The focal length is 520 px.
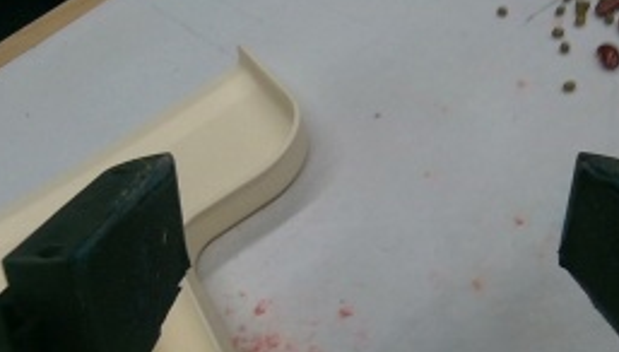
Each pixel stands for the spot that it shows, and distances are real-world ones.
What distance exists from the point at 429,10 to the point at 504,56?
0.189ft

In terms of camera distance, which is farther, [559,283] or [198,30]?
[198,30]

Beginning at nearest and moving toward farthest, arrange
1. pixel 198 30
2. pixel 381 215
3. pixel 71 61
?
pixel 381 215, pixel 198 30, pixel 71 61

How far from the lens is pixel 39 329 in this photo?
2.90 inches

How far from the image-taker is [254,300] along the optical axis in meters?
0.192

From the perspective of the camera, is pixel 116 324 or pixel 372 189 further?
pixel 372 189

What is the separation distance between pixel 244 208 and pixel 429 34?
0.425 feet

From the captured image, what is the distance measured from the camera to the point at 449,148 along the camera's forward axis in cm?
21.0

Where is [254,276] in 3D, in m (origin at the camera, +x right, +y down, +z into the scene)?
(-0.021, 0.038, 0.199)

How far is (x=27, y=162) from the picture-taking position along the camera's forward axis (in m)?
0.301

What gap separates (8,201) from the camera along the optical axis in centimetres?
28.3

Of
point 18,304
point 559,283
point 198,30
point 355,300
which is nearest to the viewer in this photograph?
point 18,304

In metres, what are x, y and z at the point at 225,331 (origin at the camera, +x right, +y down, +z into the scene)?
(-0.030, 0.056, 0.187)

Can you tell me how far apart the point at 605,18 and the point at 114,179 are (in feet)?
0.738

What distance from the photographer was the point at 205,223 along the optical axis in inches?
8.11

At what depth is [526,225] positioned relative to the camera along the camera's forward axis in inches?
6.93

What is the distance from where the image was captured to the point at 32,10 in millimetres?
1608

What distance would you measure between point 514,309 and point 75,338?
5.12 inches

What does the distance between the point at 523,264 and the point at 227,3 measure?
0.261 meters

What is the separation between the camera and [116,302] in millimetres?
81

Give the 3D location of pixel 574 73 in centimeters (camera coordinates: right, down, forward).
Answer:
(11.1, -4.3, 21.5)

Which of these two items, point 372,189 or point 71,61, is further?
point 71,61

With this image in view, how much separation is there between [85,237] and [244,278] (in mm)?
128
